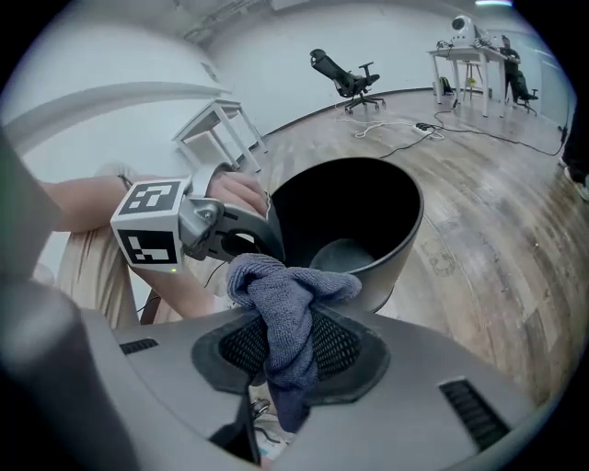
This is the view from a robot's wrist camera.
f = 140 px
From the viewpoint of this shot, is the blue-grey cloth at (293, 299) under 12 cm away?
yes
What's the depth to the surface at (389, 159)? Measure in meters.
0.569 m
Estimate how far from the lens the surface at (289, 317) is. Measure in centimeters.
7.7 cm
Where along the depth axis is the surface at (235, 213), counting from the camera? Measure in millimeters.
131 mm
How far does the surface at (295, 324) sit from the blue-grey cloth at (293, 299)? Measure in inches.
0.7 in
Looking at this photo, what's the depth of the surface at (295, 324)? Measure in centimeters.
7.8 cm
